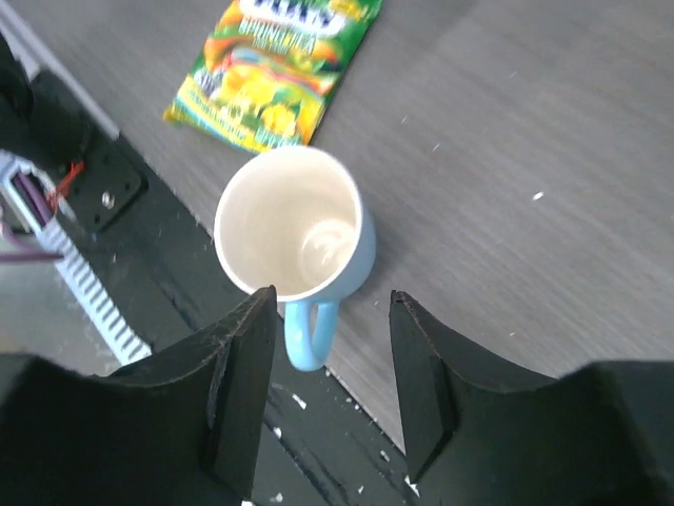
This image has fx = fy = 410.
What are the components, in centimeters, of the vector that starts at the fingertips and ends at the blue handle? Use camera axes x right, y down, z forward. (-1.3, 3.2, 6.0)
Tell me the x, y, z offset in centimeters from the gripper's fingertips to the blue mug, along camera axes x right, y down, z forward. (-2.9, -3.4, 14.6)
